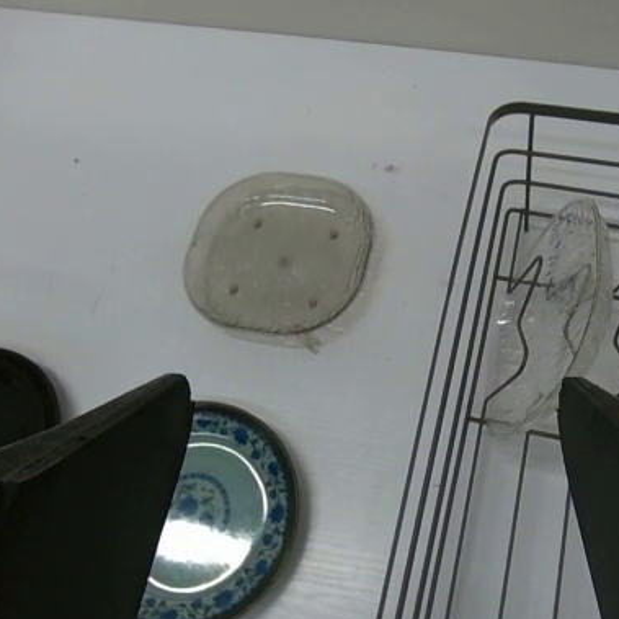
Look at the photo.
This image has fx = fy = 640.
Input: how much to nudge the hand left or right for the beige plate near 281,252
Tell me briefly.
Output: From here, 8.8 centimetres left.
Input: how much to nudge the hand left or right for the blue-and-white plate near 209,510
Tell me briefly.
Output: From here, 12.0 centimetres left.
Input: How far should the end effector advance along its axis to be level with the blue-and-white plate near 209,510? Tell me briefly.
Output: The blue-and-white plate near 209,510 is 9.0 centimetres ahead.
Input: How far to go forward till I'm level with the beige plate near 281,252? Tell me briefly.
Output: 28.4 centimetres forward.
